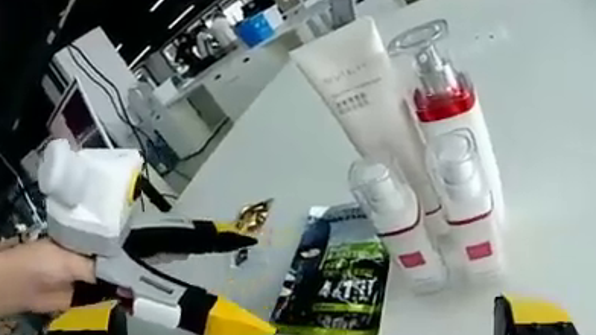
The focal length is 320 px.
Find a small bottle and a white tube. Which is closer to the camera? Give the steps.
Small bottle: at (383, 197), depth ≈ 17.0 cm
White tube: at (347, 64), depth ≈ 19.0 cm
Depths: 17.0 < 19.0
Closer: small bottle
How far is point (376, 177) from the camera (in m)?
0.169
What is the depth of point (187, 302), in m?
0.187
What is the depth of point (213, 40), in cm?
392.4
